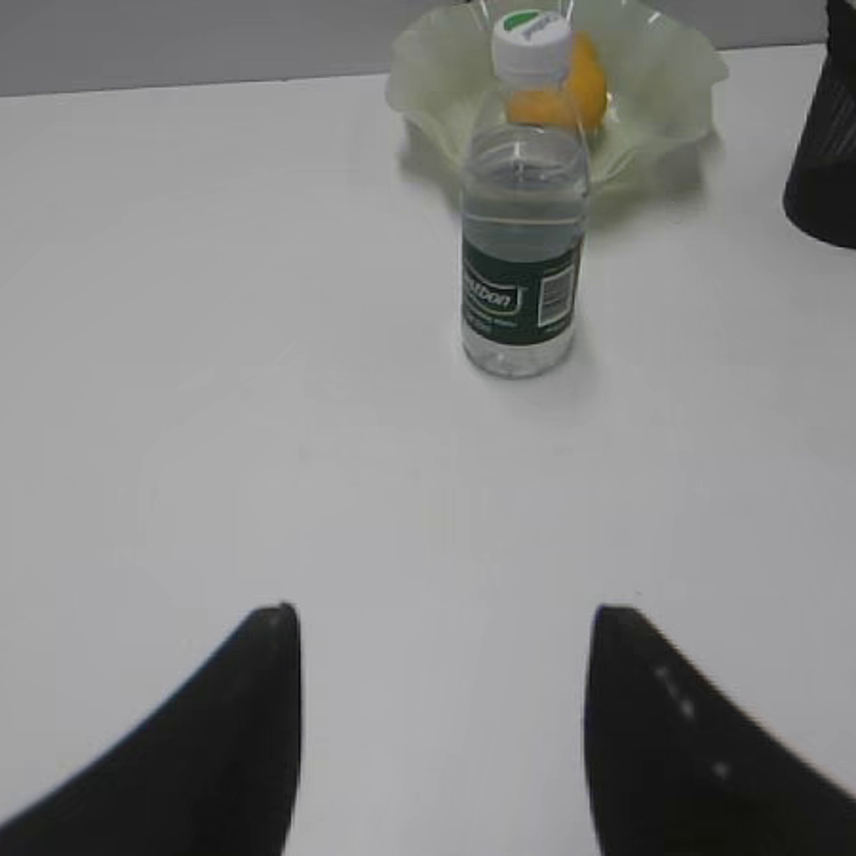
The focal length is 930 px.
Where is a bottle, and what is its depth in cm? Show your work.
Pixel: (527, 160)
Endpoints: (463, 193), (586, 193)
Size in pixels = 586 − 463 = 123 px
Physical size ≈ 5.4 cm
Distance = focal length × physical size / size in pixels = 930 × 5.4 / 123 = 40.8 cm
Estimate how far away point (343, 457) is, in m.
0.449
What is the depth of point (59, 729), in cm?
36.2
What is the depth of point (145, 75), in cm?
67.9
